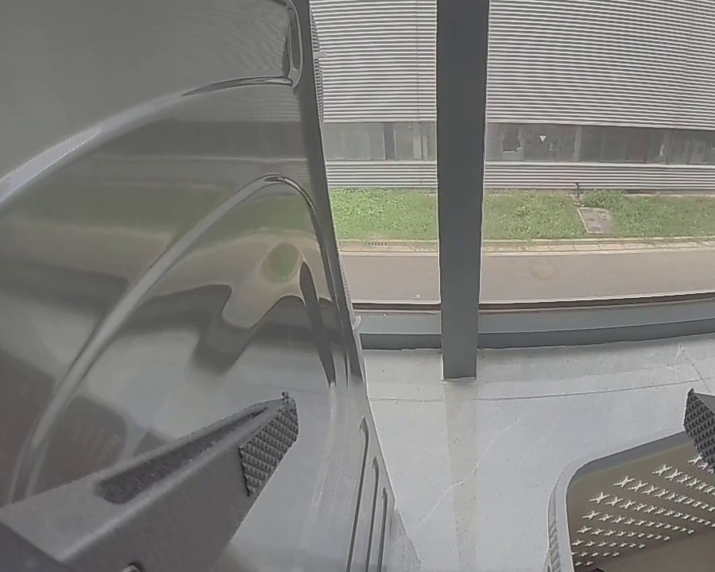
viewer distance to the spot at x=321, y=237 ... 31cm
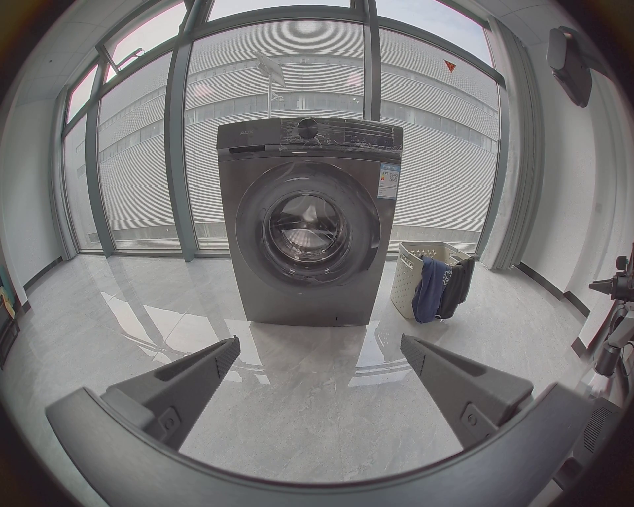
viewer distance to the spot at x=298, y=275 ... 65cm
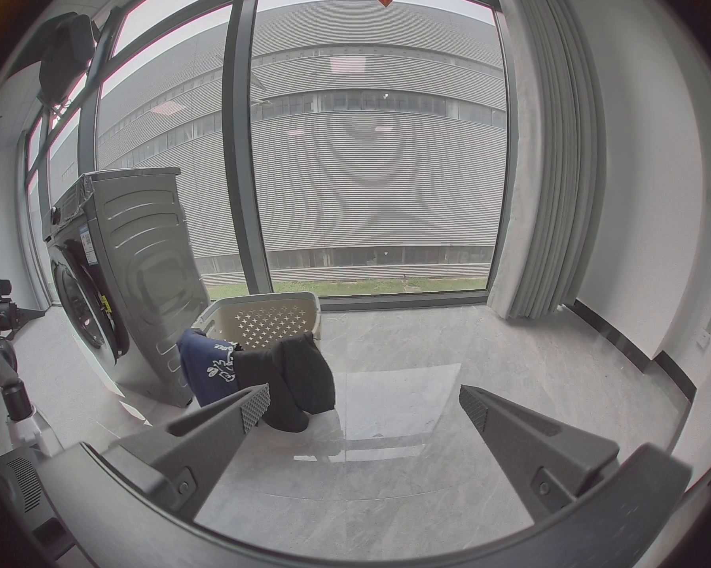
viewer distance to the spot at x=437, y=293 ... 128cm
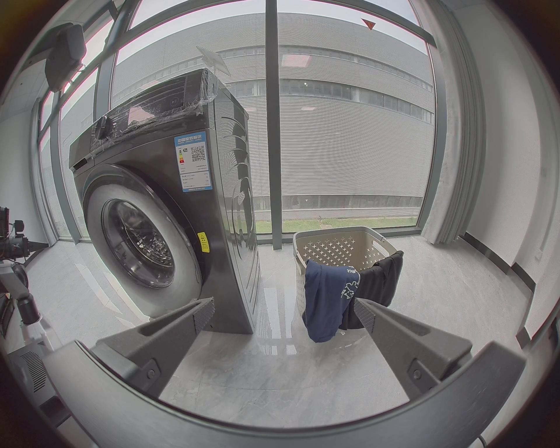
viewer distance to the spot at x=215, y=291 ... 40cm
